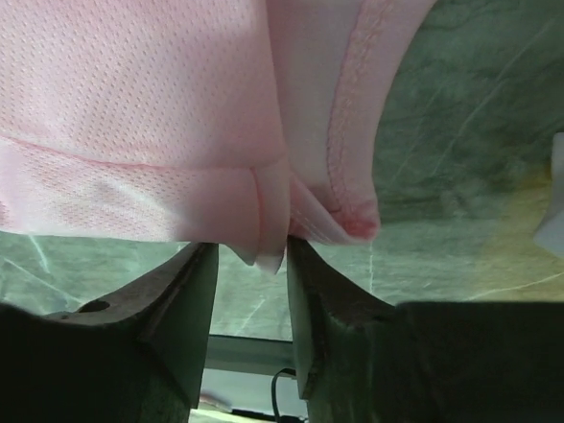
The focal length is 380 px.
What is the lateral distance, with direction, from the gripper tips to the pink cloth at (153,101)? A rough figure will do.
left by 18 millimetres
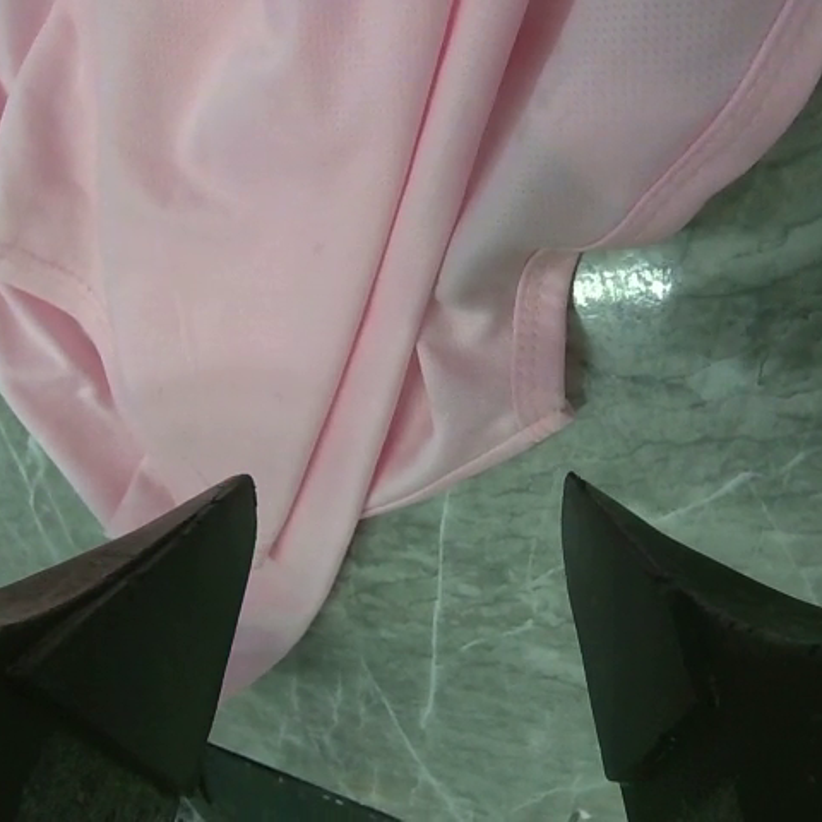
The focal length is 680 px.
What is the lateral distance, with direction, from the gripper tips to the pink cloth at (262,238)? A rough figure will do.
left by 42 millimetres
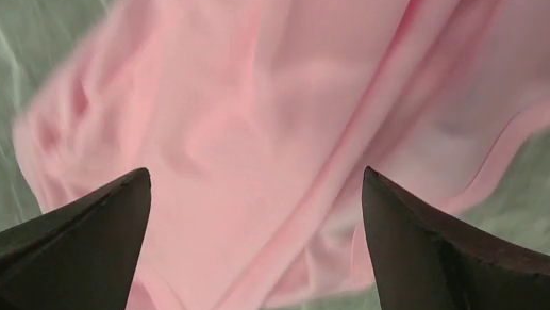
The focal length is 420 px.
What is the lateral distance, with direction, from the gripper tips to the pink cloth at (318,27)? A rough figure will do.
right by 27 millimetres
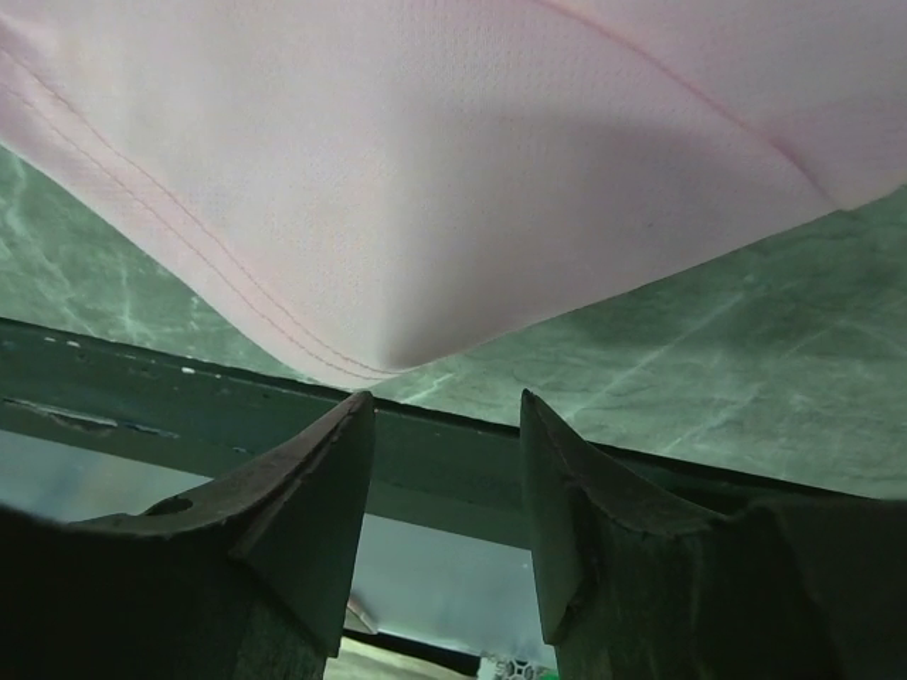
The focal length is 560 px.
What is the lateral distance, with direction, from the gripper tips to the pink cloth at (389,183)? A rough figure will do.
left by 12 millimetres
